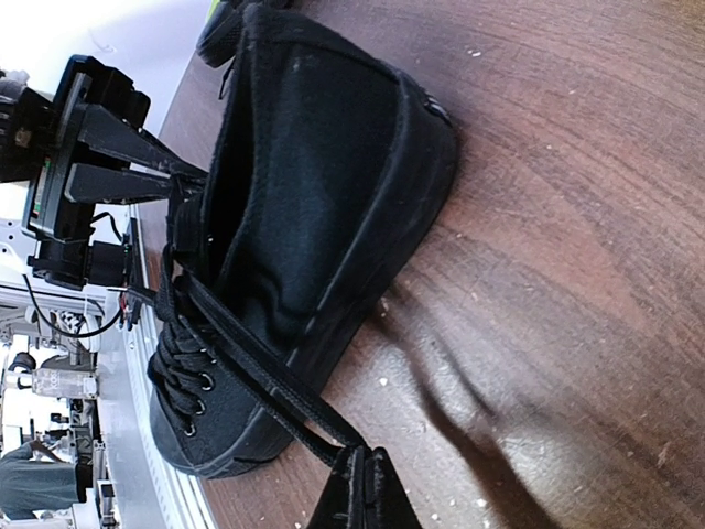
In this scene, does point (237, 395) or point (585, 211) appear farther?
point (237, 395)

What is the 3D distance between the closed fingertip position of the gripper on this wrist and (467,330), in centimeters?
4.9

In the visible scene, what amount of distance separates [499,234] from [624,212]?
3.8cm

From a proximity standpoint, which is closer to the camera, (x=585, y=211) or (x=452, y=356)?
(x=585, y=211)

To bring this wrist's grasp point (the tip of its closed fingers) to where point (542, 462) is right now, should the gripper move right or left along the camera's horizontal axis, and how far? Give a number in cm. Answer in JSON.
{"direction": "right", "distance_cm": 4.9}

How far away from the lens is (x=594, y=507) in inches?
2.75

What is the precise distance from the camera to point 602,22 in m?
0.085

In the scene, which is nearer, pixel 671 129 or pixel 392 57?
pixel 671 129

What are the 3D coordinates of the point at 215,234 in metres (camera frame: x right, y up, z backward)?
(-0.051, 0.010, -0.126)

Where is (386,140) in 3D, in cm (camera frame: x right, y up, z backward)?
(0.8, 3.4, -10.0)

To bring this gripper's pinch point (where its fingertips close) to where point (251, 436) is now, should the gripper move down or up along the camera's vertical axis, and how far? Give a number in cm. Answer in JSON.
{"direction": "down", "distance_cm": 2.0}

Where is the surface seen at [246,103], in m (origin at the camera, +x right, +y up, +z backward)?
(-0.035, 0.050, -0.107)

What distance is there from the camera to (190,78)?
44.4cm

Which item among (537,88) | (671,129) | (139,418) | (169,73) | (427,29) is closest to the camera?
(671,129)

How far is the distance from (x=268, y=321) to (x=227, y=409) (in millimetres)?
57

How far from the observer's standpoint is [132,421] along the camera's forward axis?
39.8 centimetres

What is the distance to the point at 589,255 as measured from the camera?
0.086 meters

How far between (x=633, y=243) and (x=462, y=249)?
53 millimetres

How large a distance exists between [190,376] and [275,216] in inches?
3.91

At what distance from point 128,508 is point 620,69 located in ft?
2.404

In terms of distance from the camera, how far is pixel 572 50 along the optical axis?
0.092 meters

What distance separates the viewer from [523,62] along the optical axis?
105 mm

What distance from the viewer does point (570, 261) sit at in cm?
8.9

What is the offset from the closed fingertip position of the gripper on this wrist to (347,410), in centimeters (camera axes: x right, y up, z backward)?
(-0.6, -0.3, -4.7)

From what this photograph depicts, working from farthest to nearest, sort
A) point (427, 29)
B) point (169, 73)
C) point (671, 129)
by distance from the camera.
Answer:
point (169, 73) → point (427, 29) → point (671, 129)

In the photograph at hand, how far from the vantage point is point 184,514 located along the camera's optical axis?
0.824 ft

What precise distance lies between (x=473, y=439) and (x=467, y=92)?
0.116 metres
